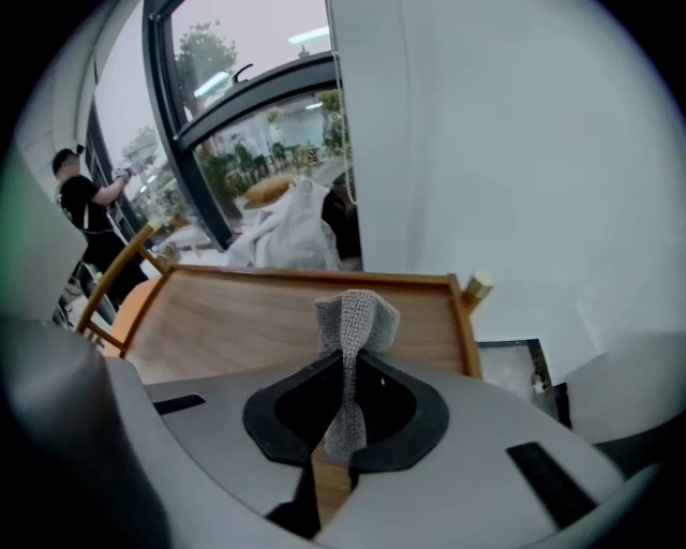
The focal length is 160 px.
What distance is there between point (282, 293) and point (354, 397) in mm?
166

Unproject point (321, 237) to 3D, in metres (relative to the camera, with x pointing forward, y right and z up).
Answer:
(0.372, -0.068, 0.083)

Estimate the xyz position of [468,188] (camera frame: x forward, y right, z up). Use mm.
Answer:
(242, 221, 158)

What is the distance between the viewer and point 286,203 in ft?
1.89

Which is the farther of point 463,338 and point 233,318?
point 233,318

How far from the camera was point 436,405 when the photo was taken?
48 millimetres

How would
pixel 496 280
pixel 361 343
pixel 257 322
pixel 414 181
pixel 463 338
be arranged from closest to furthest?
pixel 361 343 < pixel 463 338 < pixel 257 322 < pixel 414 181 < pixel 496 280

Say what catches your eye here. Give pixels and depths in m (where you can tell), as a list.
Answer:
- person (86, 209)
- grey knitted cloth (353, 321): 0.103 m
- brass knob (478, 284): 0.133 m

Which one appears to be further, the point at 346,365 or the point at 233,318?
the point at 233,318

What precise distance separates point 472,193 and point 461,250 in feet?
0.45

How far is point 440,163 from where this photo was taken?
225 mm

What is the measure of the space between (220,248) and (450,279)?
1.15 metres

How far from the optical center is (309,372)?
0.239ft

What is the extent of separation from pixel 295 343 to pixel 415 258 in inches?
12.78

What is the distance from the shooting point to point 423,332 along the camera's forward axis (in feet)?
0.50

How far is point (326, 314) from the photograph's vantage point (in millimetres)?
114

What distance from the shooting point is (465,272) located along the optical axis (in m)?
0.38

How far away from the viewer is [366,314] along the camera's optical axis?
0.10 m
